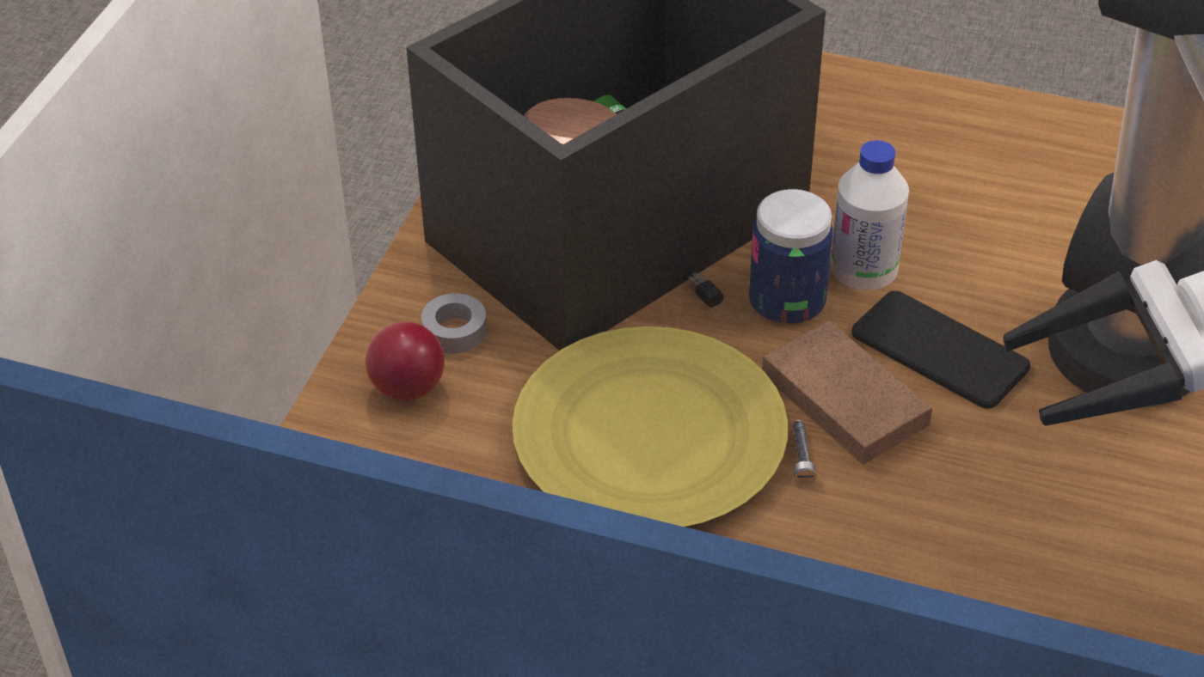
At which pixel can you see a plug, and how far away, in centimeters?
(706, 289), 172.3 centimeters

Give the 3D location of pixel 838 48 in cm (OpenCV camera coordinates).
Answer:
(39.5, -48.5, 325.2)

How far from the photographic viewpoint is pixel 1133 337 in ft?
5.308

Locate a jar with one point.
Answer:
(790, 256)

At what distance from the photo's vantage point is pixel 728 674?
1.130 metres

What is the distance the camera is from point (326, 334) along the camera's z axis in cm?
243.1

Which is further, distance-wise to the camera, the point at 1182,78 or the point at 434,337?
the point at 434,337

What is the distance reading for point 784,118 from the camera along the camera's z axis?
5.636 feet

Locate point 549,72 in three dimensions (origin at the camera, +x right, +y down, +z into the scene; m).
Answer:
(-0.047, -0.241, 1.762)

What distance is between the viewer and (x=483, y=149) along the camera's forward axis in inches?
63.76

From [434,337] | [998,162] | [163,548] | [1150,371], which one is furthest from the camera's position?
[998,162]

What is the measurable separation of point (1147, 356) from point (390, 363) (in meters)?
0.633

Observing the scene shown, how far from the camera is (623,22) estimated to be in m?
1.795

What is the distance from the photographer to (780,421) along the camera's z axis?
160.9 centimetres

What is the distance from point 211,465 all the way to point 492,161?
1.756 ft

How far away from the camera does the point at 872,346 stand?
1.686 metres

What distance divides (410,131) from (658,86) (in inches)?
50.21

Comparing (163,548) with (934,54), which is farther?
(934,54)

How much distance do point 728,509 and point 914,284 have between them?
0.329m
